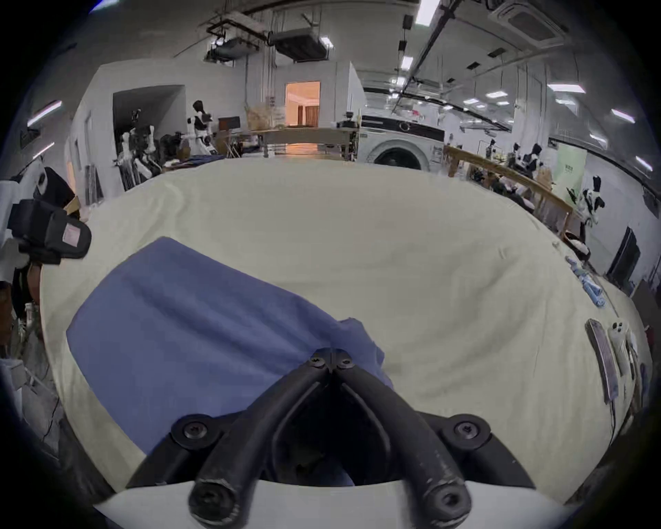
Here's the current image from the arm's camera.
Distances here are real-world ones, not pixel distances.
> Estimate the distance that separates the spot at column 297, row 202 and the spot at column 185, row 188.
39.6 centimetres.
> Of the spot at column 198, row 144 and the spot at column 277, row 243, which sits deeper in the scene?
The spot at column 198, row 144.
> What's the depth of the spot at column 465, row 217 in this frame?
35.4 centimetres.
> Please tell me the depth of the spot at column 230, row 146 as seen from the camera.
346.7 centimetres.
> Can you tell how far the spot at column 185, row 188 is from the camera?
44.5 centimetres.
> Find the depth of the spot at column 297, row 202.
34.4 centimetres.
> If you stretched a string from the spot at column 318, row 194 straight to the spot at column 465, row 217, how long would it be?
32.4 centimetres.
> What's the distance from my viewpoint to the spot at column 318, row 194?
38.4 centimetres.
